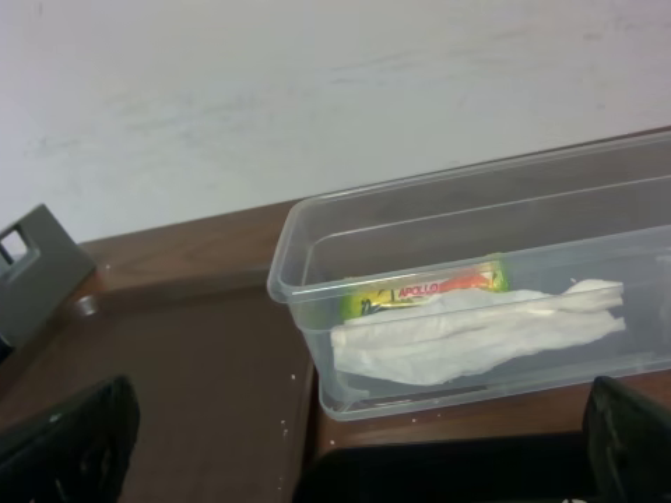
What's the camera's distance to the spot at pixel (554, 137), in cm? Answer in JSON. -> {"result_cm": 57.6}
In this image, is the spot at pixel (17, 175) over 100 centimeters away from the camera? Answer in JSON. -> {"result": false}
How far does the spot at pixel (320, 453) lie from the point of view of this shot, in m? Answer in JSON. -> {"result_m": 0.277}
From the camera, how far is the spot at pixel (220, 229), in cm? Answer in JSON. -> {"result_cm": 60.5}
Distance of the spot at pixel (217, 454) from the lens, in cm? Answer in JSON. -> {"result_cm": 29.3}
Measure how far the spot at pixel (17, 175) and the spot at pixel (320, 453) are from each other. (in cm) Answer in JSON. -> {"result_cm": 60.5}
